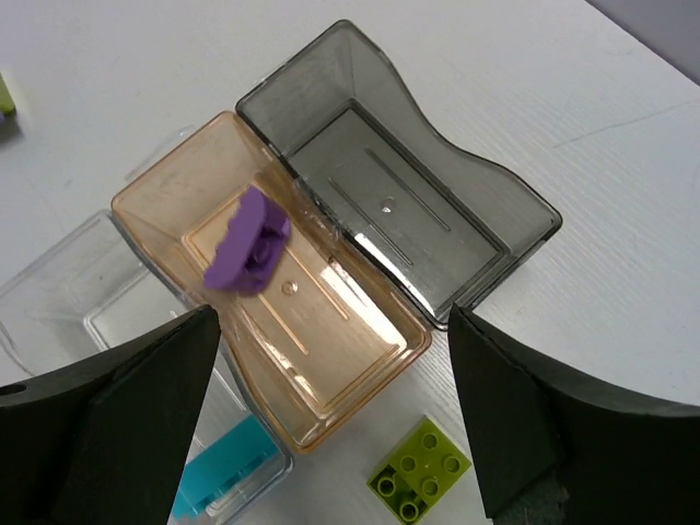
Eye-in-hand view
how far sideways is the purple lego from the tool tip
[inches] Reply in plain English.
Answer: 2.0 inches to the left or so.
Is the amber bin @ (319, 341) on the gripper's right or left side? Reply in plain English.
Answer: I'd say left.
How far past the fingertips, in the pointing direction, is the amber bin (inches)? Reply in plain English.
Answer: Roughly 1.9 inches ahead of the tips.
